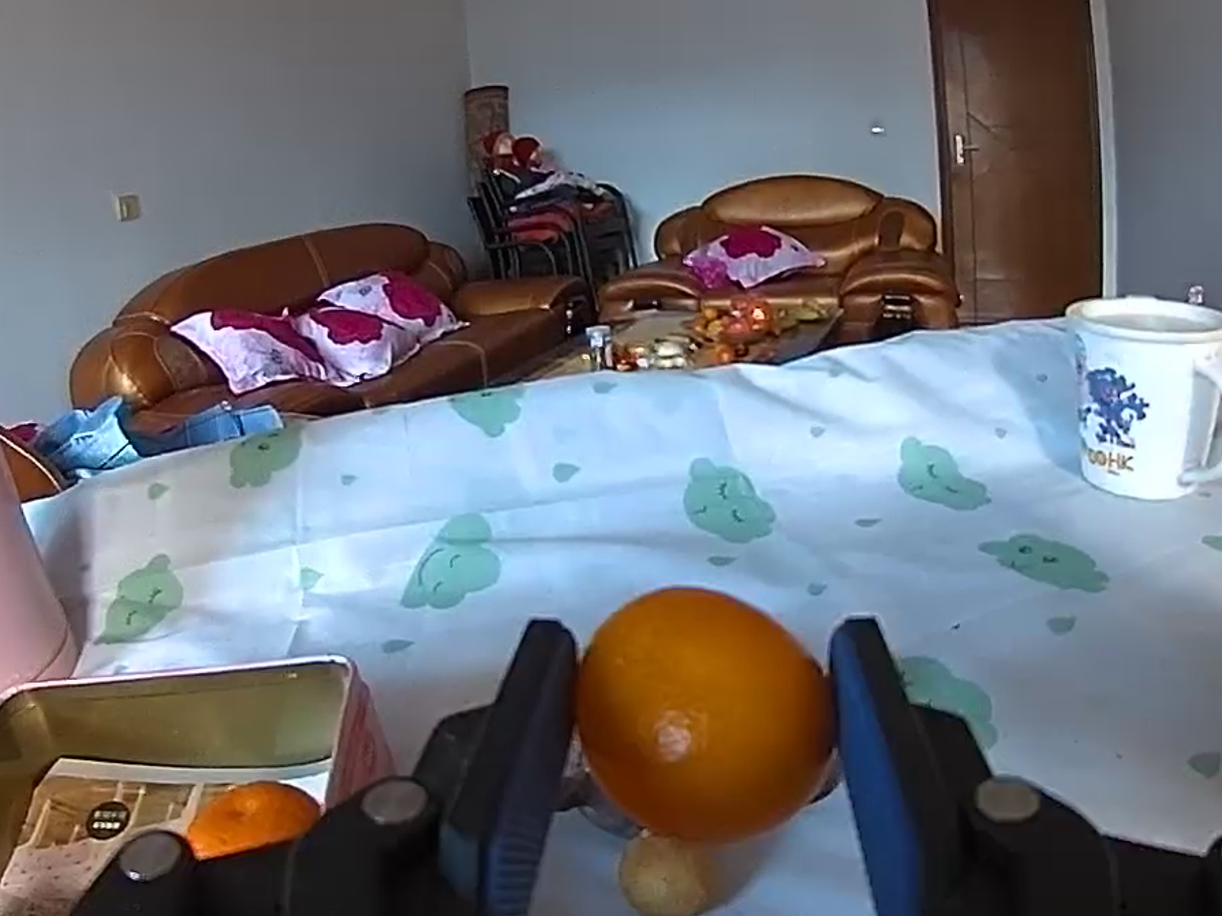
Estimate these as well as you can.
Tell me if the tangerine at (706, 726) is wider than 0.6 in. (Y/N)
Y
